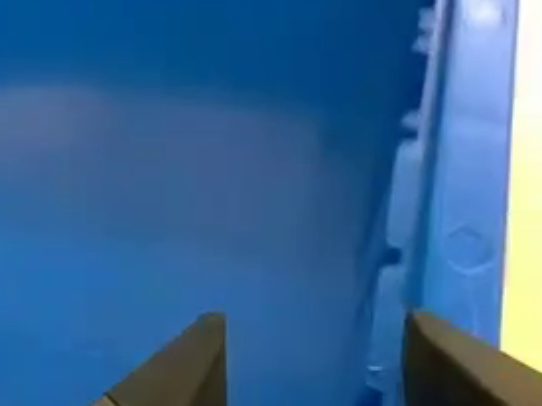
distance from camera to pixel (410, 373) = 0.10 metres
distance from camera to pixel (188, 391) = 0.07 metres
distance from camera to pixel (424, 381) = 0.09 metres
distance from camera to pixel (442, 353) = 0.08 metres
